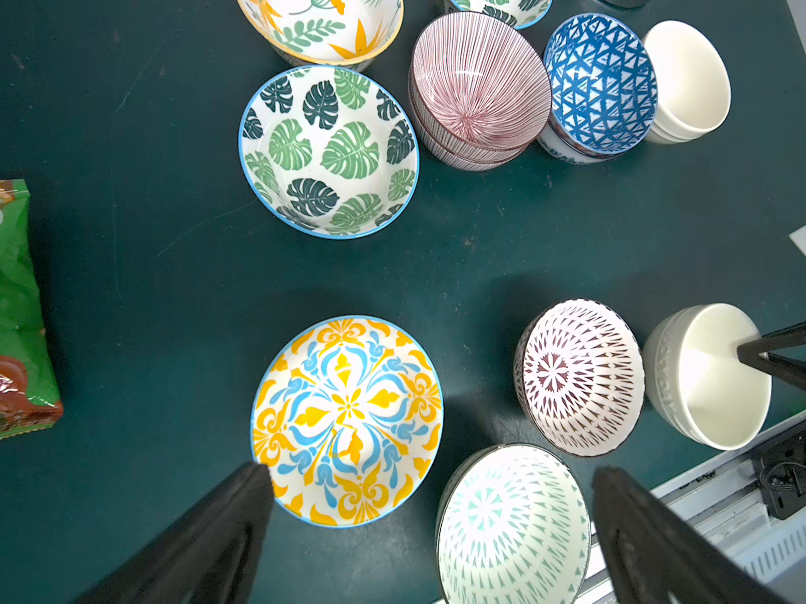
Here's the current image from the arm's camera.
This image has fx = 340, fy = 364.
- from the fingertips, is the yellow floral bowl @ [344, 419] under 0.3 m away
(Y/N)
= Y
